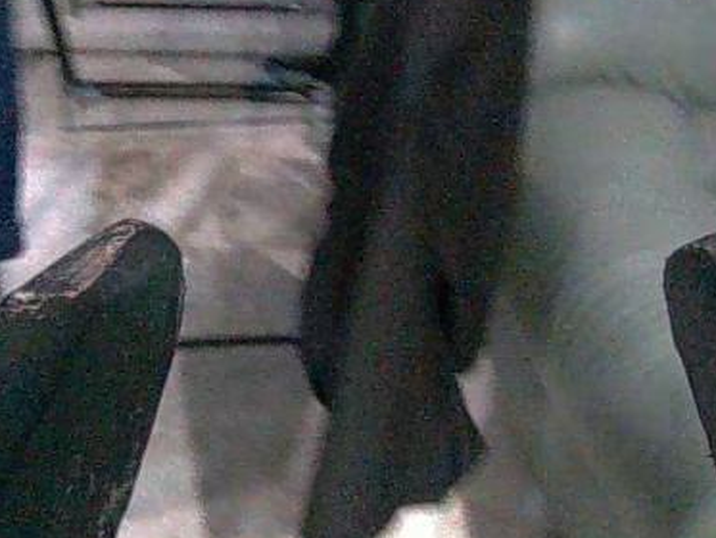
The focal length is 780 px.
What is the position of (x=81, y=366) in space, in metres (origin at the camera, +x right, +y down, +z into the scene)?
(-0.025, 0.009, 0.072)

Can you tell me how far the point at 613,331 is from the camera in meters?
0.665

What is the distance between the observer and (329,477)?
523mm

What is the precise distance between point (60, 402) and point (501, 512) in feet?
3.061

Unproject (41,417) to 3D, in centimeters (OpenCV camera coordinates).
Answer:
(-2.6, 1.2, 6.6)

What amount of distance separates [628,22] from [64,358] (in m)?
0.908

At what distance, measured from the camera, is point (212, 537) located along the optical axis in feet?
2.922

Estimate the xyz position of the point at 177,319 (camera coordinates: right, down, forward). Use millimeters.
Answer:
(-24, 7, 104)

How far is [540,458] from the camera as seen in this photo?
32.50 inches

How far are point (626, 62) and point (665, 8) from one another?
0.079 metres

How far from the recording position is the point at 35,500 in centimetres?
6.6

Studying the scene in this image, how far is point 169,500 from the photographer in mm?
920

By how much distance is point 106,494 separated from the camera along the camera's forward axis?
8.0 cm

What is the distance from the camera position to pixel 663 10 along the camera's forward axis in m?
0.874

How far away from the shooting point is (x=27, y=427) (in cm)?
6.4

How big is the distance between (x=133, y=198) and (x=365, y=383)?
96.9 centimetres
